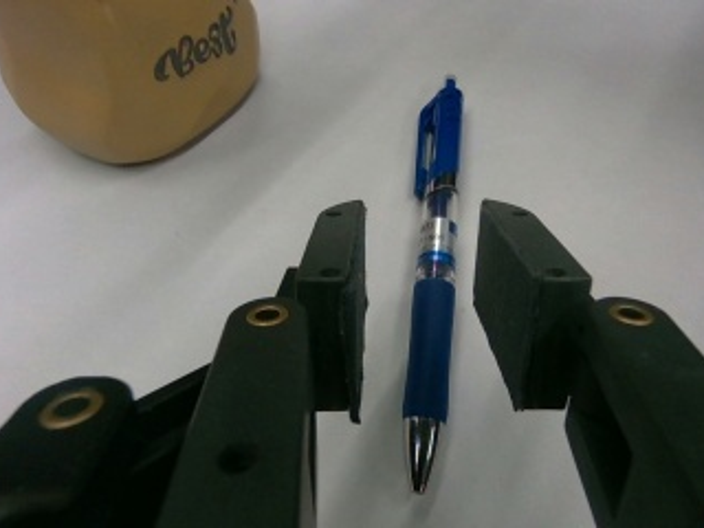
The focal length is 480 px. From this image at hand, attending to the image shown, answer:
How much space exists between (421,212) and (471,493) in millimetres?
85

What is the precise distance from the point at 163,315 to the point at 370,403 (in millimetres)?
64

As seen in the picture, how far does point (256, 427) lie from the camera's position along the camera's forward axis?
55 mm

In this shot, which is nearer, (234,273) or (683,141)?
(234,273)

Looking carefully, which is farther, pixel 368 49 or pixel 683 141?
pixel 368 49

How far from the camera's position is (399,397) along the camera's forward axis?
0.125m

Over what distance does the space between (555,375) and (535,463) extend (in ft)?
0.160

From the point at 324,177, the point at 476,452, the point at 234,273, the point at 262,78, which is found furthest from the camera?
the point at 262,78

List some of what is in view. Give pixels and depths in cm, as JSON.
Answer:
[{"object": "blue pen", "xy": [432, 273], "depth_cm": 13.3}]

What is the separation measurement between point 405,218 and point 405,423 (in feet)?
0.221

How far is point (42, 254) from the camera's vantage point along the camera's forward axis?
0.152 metres

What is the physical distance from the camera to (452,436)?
11.9cm

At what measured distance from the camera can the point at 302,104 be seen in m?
0.187

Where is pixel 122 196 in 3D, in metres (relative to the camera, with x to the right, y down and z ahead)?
(-0.076, -0.022, 0.164)

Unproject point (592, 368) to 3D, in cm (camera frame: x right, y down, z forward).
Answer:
(3.6, 1.5, 6.8)

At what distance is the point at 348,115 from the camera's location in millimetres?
184

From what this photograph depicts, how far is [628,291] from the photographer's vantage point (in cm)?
13.9

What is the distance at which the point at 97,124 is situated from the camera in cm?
15.1
